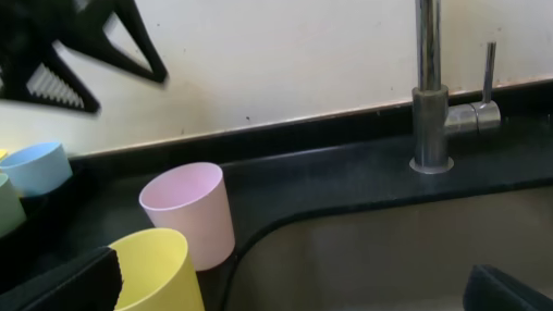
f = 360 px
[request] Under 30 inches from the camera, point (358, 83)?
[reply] Yep.
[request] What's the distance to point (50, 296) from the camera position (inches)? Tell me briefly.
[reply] 2.9 inches from the camera.
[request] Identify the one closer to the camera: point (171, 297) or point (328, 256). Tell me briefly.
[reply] Going with point (171, 297).
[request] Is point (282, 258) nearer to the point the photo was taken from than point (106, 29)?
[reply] Nope.
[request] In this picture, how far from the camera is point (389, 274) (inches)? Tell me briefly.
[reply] Its depth is about 16.1 inches.
